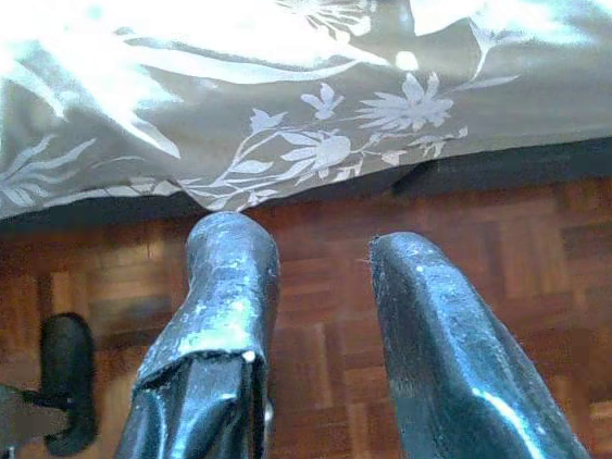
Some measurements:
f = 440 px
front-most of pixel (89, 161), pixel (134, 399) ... Pixel (134, 399)
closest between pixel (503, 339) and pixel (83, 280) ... Pixel (503, 339)
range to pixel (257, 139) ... 35 cm
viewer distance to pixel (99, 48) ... 27 cm
